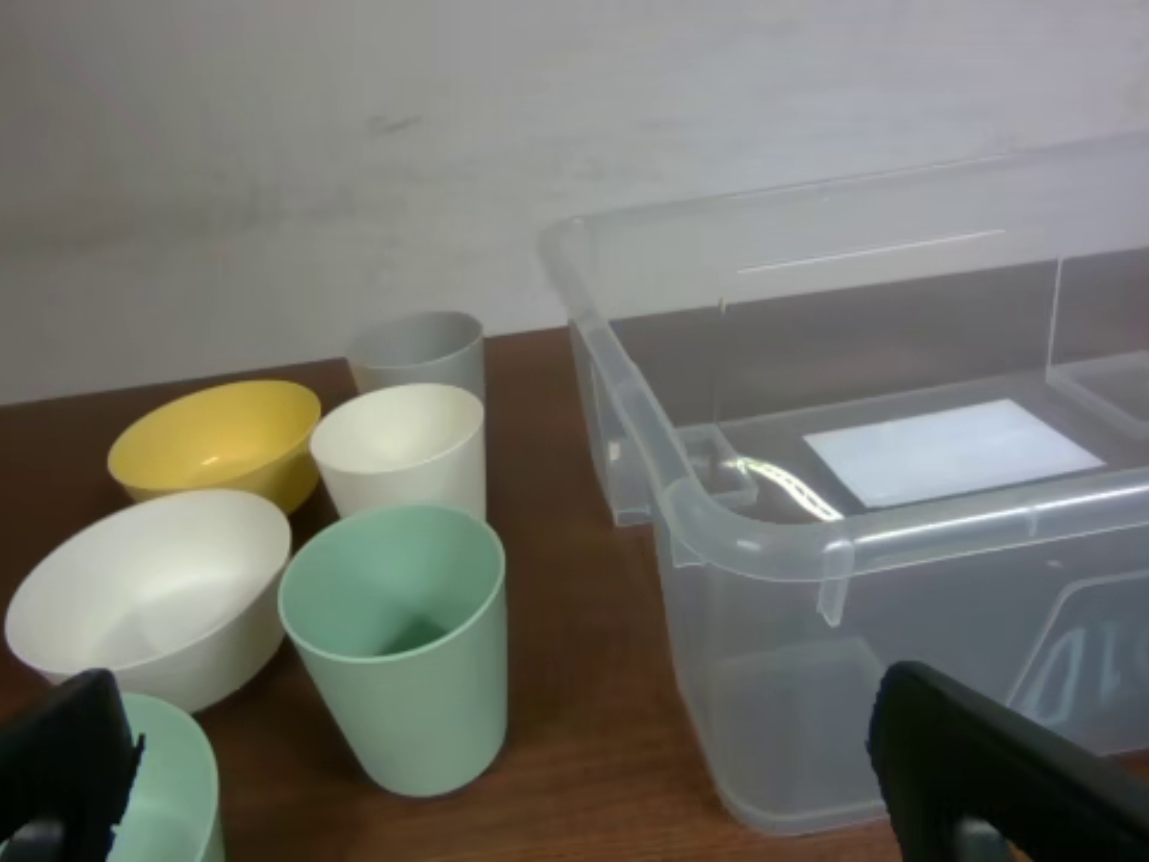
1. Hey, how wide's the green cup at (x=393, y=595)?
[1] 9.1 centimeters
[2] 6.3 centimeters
2
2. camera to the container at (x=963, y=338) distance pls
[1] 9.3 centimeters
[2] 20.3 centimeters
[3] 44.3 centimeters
3
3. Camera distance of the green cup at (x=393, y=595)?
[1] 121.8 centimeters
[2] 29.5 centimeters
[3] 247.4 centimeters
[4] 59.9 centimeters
2
